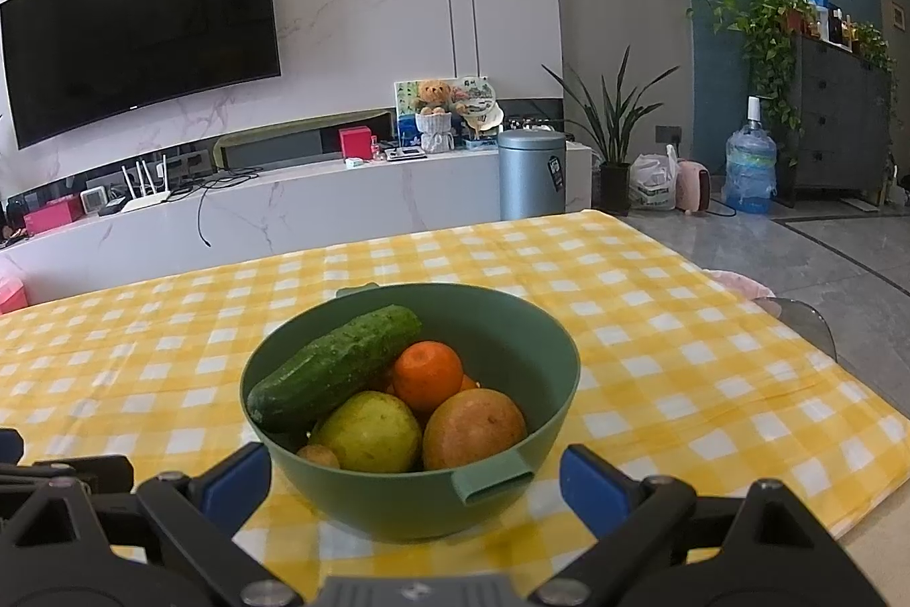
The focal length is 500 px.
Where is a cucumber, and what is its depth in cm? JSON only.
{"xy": [336, 364], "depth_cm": 27.4}
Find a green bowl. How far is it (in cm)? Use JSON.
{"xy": [515, 349], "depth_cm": 34.1}
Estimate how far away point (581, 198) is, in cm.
197.3
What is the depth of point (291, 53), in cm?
172.4
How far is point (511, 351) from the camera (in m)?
0.344
